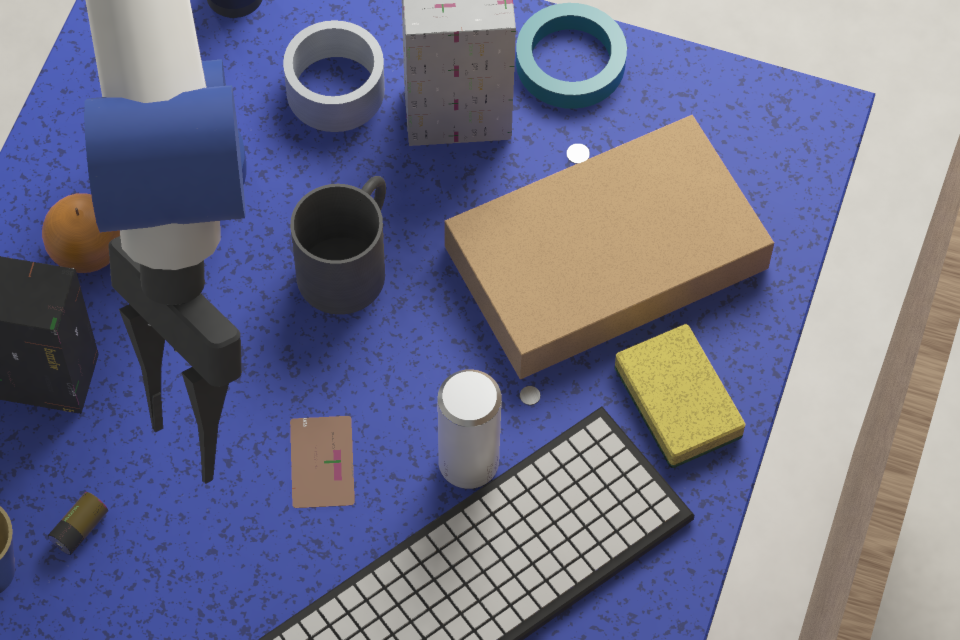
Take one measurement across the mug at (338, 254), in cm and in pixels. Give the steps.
Actual size ≈ 11.9 cm
Edges: (338, 184), (338, 314)
Size in pixels = 314 − 184 = 130 px
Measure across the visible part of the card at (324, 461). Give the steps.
Actual size ≈ 5.3 cm
Edges: (291, 463), (352, 460)
Size in pixels = √((352 − 291)² + (463 − 460)²) = 61 px
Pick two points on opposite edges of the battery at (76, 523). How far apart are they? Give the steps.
Actual size ≈ 5.4 cm
Edges: (57, 547), (98, 499)
Size in pixels = √((98 − 57)² + (547 − 499)²) = 63 px
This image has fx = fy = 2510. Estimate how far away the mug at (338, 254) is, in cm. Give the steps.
Distance = focal length × actual size ÷ size in pixels = 2510 × 11.9 ÷ 130 = 229.8 cm
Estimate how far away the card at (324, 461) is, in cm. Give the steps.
Distance = focal length × actual size ÷ size in pixels = 2510 × 5.3 ÷ 61 = 218.1 cm
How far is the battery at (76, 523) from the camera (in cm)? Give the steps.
Distance = focal length × actual size ÷ size in pixels = 2510 × 5.4 ÷ 63 = 215.1 cm
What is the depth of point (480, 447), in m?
2.11
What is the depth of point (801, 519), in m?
3.00
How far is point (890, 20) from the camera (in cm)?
334.1
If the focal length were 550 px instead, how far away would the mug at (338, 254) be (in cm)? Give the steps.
Distance = focal length × actual size ÷ size in pixels = 550 × 11.9 ÷ 130 = 50.3 cm
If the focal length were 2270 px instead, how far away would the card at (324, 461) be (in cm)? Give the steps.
Distance = focal length × actual size ÷ size in pixels = 2270 × 5.3 ÷ 61 = 197.2 cm
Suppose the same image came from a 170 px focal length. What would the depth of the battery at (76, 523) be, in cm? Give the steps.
Distance = focal length × actual size ÷ size in pixels = 170 × 5.4 ÷ 63 = 14.6 cm
